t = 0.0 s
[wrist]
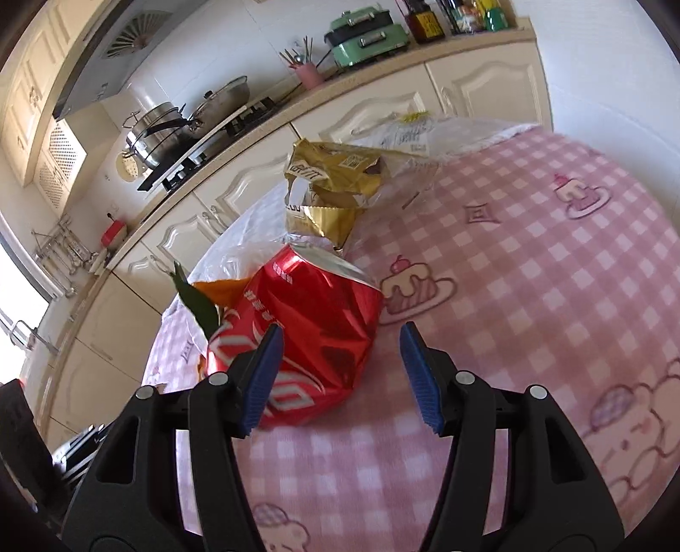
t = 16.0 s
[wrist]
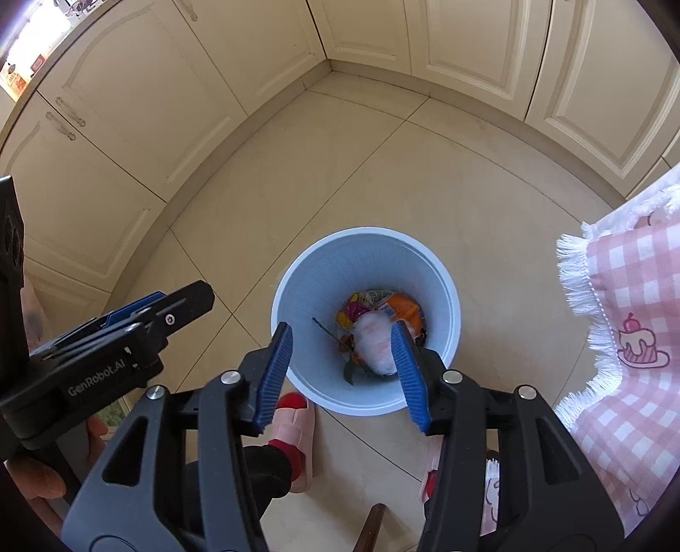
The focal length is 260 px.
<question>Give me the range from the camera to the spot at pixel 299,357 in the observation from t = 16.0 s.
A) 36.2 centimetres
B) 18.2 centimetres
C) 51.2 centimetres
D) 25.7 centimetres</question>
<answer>A)</answer>
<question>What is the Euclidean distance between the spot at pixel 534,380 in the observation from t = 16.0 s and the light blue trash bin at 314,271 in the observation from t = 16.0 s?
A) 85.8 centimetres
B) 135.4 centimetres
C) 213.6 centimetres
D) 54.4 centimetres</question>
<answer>D)</answer>
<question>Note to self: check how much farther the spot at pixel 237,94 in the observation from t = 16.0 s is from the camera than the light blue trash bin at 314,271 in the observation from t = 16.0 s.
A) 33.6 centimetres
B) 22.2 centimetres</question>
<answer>A)</answer>
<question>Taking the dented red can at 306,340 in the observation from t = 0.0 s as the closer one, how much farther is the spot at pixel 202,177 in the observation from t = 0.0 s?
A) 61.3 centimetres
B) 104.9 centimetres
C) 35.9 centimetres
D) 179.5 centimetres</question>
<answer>A)</answer>
